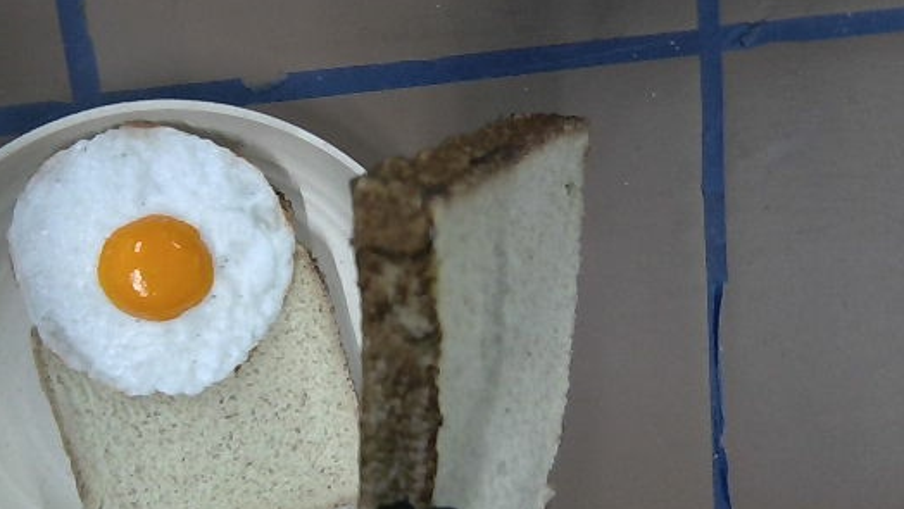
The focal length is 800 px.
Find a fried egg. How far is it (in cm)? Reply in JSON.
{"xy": [152, 242], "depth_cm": 26.1}
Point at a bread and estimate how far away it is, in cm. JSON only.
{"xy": [175, 473], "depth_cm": 28.7}
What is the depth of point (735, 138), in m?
0.337
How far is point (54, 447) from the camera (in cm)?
29.0
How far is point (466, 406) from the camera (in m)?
0.163
